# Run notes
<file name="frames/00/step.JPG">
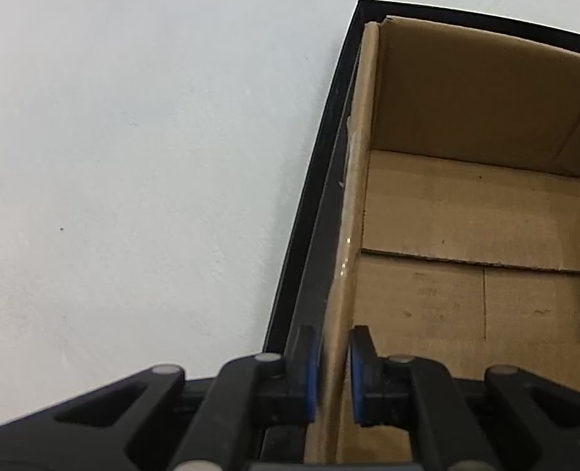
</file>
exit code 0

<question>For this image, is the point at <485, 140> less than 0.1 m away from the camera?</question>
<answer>No.</answer>
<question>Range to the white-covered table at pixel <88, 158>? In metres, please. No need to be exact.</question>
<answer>0.31 m.</answer>
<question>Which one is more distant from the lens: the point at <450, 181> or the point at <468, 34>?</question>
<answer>The point at <450, 181>.</answer>
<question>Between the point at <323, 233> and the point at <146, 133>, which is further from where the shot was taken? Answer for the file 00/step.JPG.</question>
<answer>The point at <146, 133>.</answer>
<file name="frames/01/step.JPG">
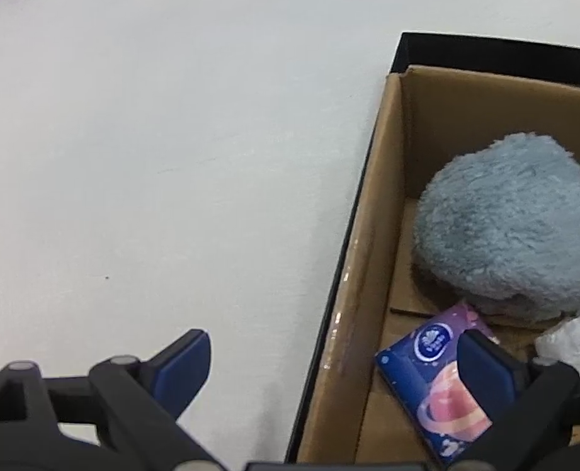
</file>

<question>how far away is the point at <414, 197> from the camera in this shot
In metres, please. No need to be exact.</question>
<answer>0.25 m.</answer>
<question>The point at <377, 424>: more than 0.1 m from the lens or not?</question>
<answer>Yes.</answer>
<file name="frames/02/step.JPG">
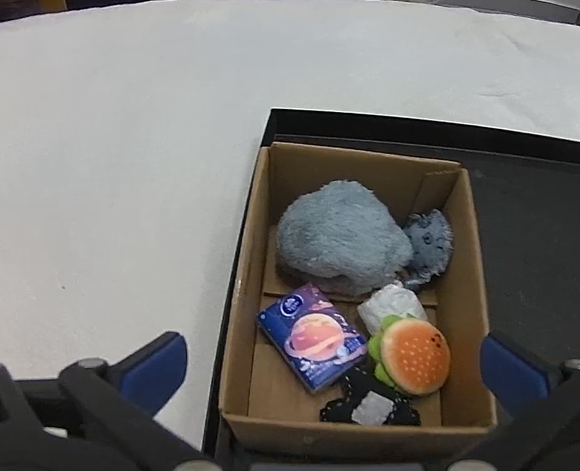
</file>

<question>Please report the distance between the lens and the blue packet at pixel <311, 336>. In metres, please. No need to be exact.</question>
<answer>0.32 m.</answer>
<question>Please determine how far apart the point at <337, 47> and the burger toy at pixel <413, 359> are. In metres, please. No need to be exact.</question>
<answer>0.44 m.</answer>
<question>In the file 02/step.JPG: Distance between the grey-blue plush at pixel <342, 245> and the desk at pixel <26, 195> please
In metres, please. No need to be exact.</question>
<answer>0.35 m.</answer>
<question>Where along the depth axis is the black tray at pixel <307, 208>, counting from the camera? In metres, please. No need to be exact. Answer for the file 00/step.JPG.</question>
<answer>0.25 m.</answer>
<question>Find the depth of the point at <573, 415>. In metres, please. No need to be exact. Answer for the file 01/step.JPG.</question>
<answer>0.08 m.</answer>
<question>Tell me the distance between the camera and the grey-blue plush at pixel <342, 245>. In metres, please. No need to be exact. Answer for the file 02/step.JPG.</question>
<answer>0.31 m.</answer>
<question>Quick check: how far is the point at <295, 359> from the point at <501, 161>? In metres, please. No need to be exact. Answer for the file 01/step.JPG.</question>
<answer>0.14 m.</answer>
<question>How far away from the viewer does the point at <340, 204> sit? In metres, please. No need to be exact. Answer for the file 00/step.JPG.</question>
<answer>0.26 m.</answer>
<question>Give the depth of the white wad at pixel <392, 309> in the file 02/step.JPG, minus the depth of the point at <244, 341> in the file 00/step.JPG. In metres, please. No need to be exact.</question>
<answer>0.09 m.</answer>
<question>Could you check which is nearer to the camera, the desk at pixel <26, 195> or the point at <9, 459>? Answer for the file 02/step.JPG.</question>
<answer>The point at <9, 459>.</answer>
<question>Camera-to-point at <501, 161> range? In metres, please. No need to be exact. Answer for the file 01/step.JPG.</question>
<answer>0.17 m.</answer>
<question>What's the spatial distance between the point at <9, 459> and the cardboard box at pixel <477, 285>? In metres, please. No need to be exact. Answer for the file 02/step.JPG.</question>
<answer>0.27 m.</answer>
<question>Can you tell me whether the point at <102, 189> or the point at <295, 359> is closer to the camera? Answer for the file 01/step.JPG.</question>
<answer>The point at <295, 359>.</answer>
